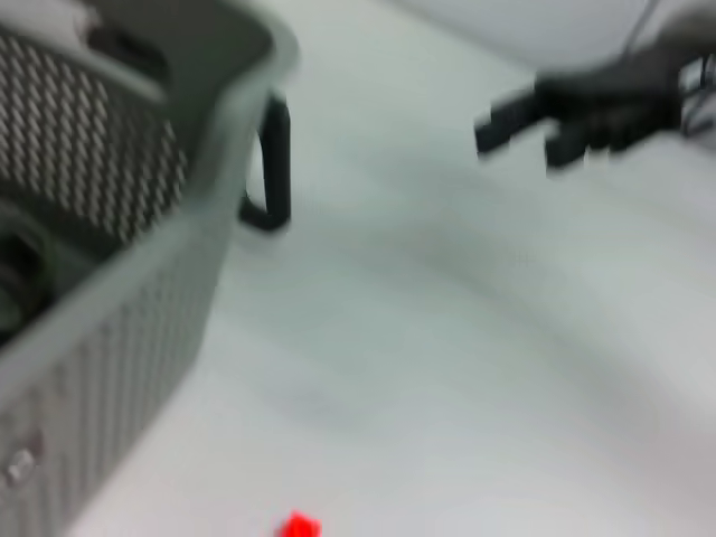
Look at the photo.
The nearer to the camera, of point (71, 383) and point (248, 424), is point (71, 383).
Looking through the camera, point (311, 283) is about 0.44 metres away.
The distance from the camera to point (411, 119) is 0.63 metres.
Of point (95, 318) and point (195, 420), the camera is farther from point (195, 420).
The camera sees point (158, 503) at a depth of 0.32 metres.
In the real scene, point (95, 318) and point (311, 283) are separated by 0.26 metres, point to point.
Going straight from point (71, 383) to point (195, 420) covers 0.15 metres.
